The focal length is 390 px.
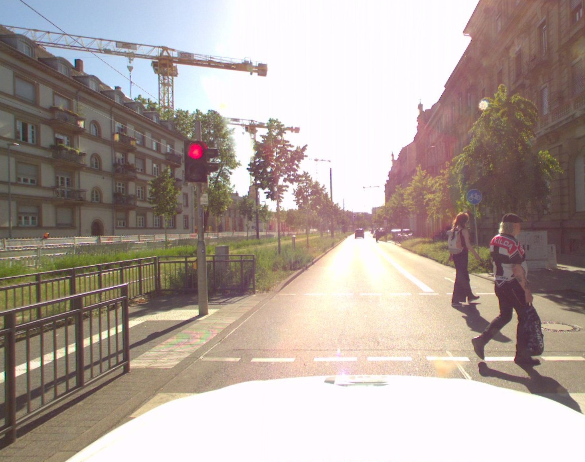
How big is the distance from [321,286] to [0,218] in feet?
94.7

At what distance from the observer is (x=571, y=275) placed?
1064cm

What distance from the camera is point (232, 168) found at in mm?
67754

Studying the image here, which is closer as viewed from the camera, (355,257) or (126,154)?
(355,257)

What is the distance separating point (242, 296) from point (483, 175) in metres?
11.4

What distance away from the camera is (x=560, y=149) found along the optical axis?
700 inches

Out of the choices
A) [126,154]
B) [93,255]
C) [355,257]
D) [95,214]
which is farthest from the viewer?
[126,154]

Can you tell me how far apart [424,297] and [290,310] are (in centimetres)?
314

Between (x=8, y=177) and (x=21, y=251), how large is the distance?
16513 millimetres

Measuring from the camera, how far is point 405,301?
316 inches

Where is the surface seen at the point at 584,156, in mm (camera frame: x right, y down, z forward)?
(13851, -3467, 16399)

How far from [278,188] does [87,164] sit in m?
29.1

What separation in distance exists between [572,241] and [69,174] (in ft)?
128

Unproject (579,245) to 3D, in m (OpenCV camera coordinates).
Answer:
(13.83, 0.72, 16.70)

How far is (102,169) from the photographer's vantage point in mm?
41422

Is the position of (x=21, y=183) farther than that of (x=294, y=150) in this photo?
Yes

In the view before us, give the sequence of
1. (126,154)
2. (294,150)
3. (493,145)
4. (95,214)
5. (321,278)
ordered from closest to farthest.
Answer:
(321,278)
(493,145)
(294,150)
(95,214)
(126,154)

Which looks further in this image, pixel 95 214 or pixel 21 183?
pixel 95 214

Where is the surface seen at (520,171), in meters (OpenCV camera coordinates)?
(8.87, -2.27, 13.75)

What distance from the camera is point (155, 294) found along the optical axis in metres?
10.1

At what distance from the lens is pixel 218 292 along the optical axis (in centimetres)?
1016

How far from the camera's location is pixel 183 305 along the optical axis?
8653mm

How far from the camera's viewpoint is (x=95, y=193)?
40965 millimetres
